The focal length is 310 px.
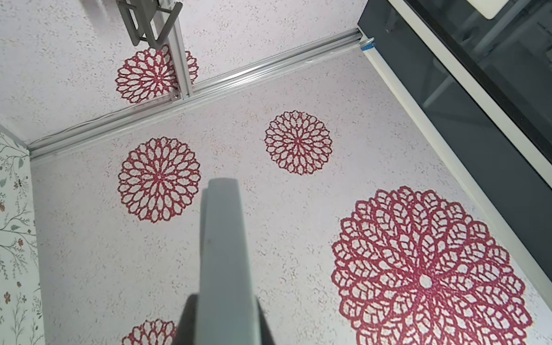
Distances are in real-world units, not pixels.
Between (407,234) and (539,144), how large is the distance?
4.772 ft

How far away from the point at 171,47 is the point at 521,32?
7.007ft

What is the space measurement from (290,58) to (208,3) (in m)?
0.33

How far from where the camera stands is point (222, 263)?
0.264ft

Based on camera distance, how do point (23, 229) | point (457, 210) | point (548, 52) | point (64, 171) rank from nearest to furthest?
point (23, 229)
point (64, 171)
point (457, 210)
point (548, 52)

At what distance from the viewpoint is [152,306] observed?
0.66m

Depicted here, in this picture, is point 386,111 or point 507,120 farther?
point 507,120

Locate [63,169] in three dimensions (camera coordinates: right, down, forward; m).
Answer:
(-0.548, -0.005, 0.723)

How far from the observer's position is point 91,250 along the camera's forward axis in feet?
2.21

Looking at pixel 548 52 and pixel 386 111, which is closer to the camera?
pixel 386 111

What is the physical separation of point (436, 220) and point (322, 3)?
54.8cm

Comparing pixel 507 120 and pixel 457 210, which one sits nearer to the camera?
pixel 457 210

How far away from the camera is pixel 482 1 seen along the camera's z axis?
1.82 meters

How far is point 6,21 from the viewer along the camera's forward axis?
0.43 meters

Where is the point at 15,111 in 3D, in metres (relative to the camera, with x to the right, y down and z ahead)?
(-0.583, -0.125, 0.599)

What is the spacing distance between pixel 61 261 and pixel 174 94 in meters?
0.46

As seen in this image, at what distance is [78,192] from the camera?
712 millimetres

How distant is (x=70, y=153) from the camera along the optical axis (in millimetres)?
739

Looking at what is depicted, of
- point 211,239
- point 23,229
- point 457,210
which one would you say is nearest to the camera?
point 211,239

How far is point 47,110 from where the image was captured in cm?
64.0

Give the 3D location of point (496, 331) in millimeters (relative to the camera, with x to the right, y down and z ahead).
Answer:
(418, 283, 735)

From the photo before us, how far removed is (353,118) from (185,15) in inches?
19.60

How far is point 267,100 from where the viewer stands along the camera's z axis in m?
0.85
